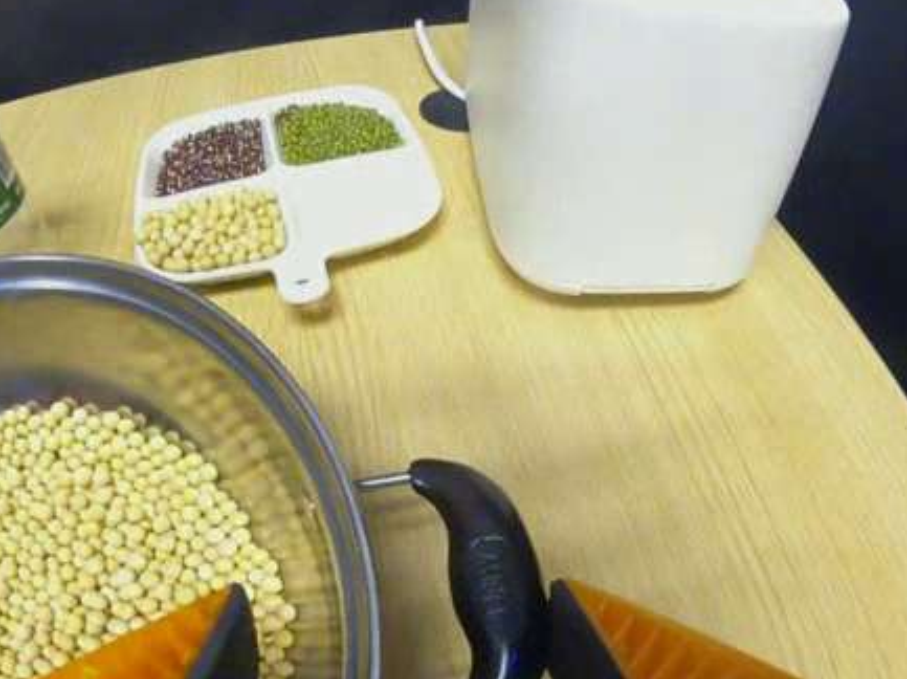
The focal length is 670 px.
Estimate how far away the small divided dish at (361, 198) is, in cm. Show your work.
Actual size ≈ 15.4 cm
Edge pixels: (127, 230), (434, 172)
Apparent size = √((434 − 127)² + (230 − 172)²) = 312 px
Distance = focal length × actual size / apparent size = 670 × 15.4 / 312 = 33.1 cm
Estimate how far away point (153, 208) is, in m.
0.314
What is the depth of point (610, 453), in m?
0.227
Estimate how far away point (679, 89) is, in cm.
19.5
